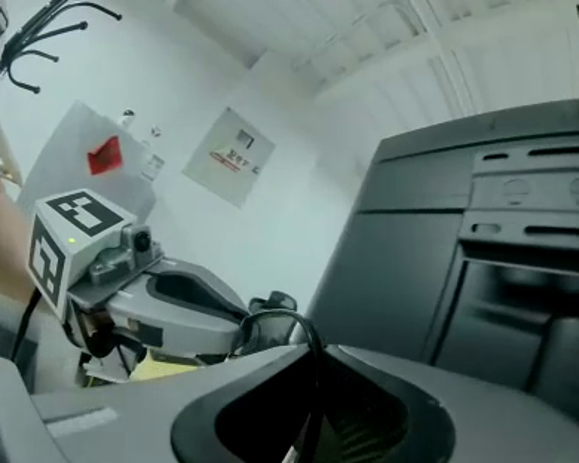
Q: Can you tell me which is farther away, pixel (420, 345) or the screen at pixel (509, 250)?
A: pixel (420, 345)
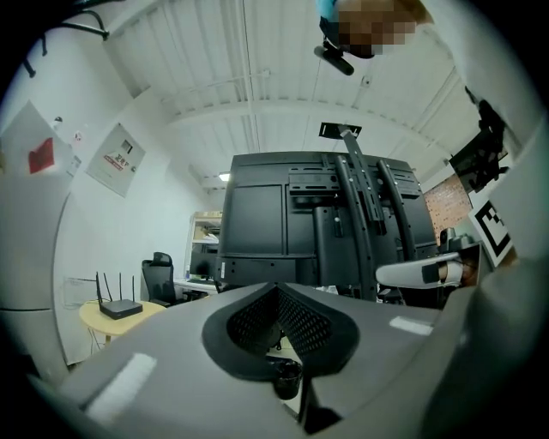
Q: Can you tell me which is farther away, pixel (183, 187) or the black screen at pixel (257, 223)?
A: pixel (183, 187)
